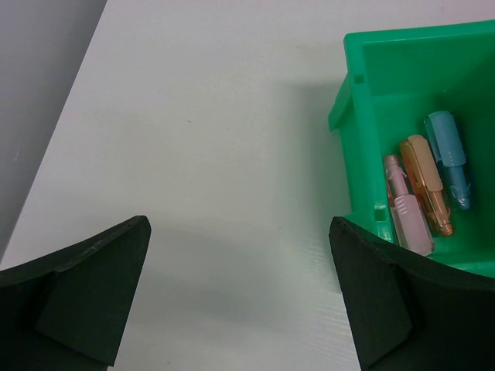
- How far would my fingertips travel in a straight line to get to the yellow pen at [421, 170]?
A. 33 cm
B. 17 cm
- B
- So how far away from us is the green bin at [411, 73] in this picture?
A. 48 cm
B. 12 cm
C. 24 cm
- C
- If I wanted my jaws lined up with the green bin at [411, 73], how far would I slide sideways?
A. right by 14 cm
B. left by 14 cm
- A
